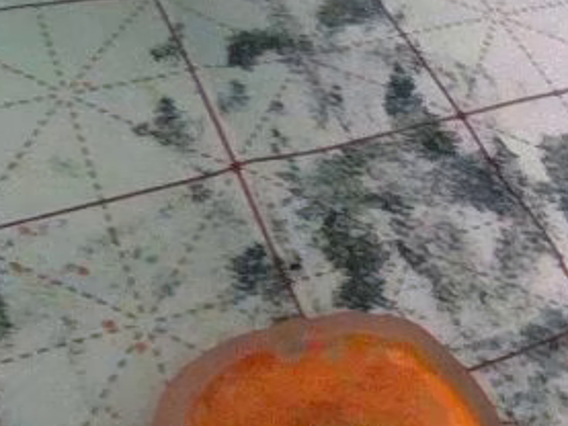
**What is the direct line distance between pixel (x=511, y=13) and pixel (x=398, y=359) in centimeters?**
20.2

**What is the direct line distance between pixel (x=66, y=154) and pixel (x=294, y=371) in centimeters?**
11.7

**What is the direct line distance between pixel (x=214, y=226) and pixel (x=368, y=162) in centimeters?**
6.6

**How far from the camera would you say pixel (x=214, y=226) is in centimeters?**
27.9

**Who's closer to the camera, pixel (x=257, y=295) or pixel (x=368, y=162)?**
pixel (x=257, y=295)

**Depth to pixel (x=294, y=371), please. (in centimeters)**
23.3

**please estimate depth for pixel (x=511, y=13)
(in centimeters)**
37.1

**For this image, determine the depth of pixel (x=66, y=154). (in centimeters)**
28.8

